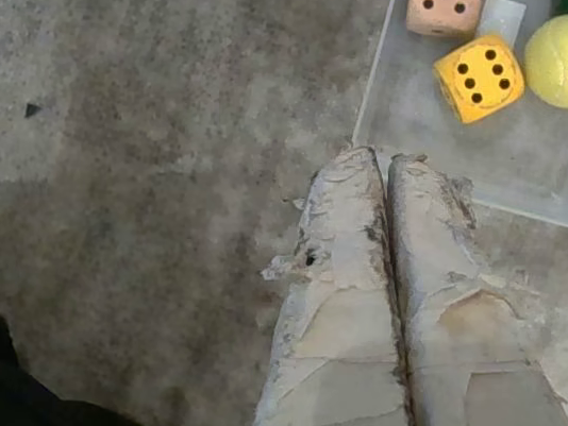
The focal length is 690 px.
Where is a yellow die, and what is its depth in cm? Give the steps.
Pixel: (479, 73)
Edges: (445, 96), (515, 59)
Apparent size = sqrt((515 - 445)**2 + (96 - 59)**2) = 79 px
Actual size ~ 5.4 cm
Depth = focal length * actual size / apparent size = 690 * 5.4 / 79 = 47.2 cm
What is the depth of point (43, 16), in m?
0.548
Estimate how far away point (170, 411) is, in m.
0.589
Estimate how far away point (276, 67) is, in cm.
54.2
